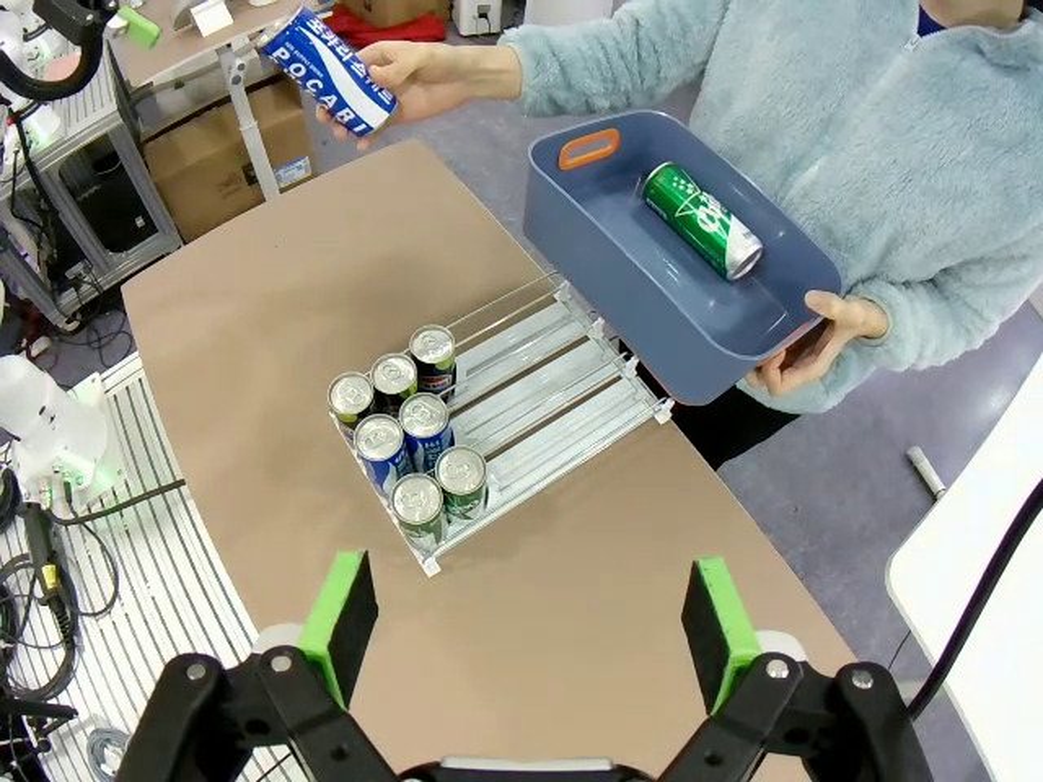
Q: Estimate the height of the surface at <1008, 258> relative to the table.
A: 41.1 centimeters
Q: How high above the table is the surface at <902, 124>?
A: 45.3 centimeters
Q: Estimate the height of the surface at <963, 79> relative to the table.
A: 52.7 centimeters
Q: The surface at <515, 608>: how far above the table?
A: 0.0 centimeters
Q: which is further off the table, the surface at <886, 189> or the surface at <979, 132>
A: The surface at <979, 132>
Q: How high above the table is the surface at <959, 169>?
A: 45.7 centimeters
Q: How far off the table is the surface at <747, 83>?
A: 37.5 centimeters
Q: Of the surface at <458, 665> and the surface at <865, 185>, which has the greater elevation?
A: The surface at <865, 185>
